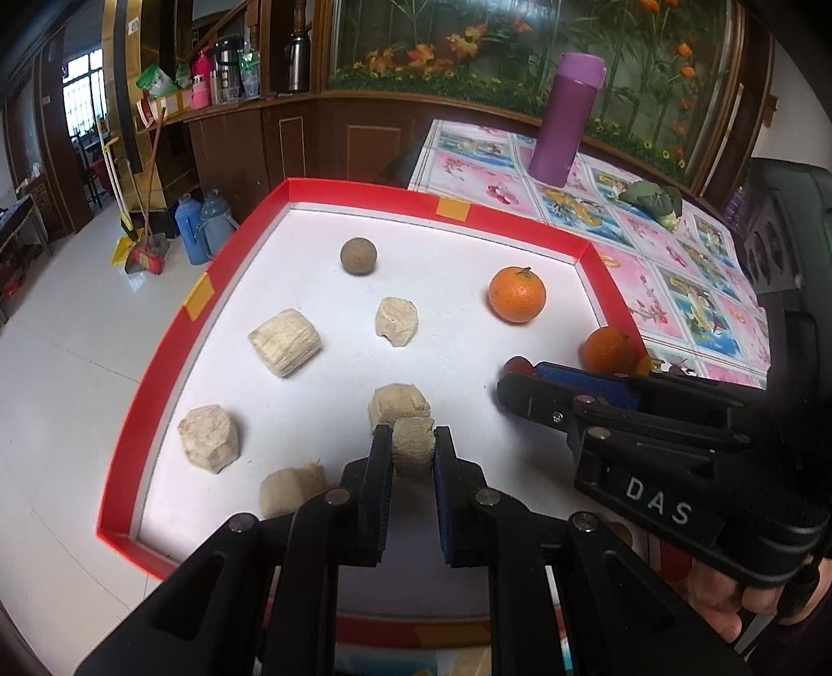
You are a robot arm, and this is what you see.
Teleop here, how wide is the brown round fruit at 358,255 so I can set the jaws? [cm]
Approximately 2.2 cm.

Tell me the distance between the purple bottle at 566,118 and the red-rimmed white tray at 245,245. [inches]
Approximately 16.9 in.

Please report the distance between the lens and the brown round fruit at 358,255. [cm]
Approximately 18.2 cm.

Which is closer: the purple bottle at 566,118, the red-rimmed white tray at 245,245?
The red-rimmed white tray.

